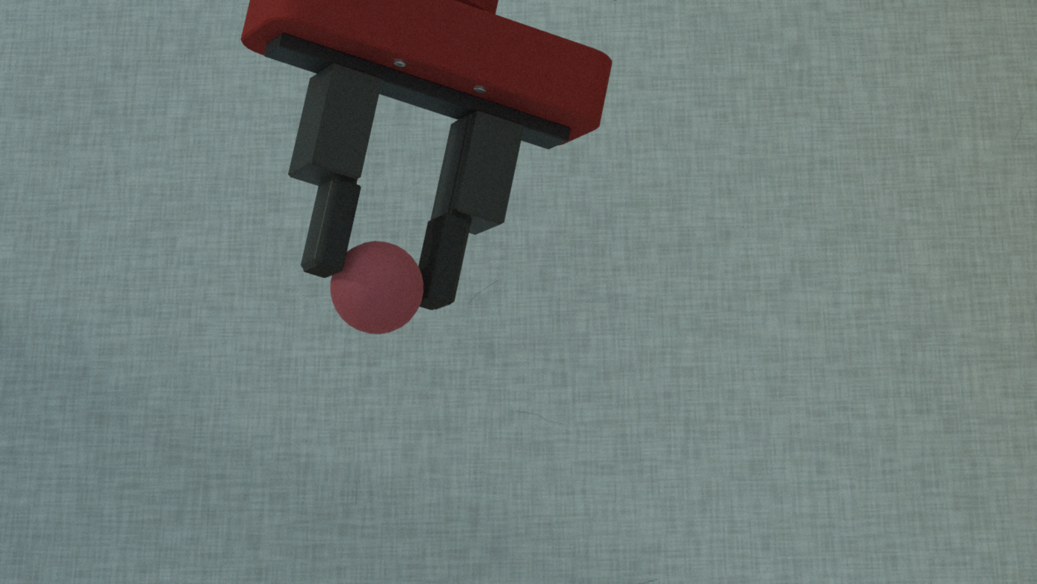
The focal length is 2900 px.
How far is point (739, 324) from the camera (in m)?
1.31
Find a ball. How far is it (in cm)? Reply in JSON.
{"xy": [377, 287], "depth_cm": 109.5}
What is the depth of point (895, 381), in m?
1.30
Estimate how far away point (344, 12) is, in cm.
109.5
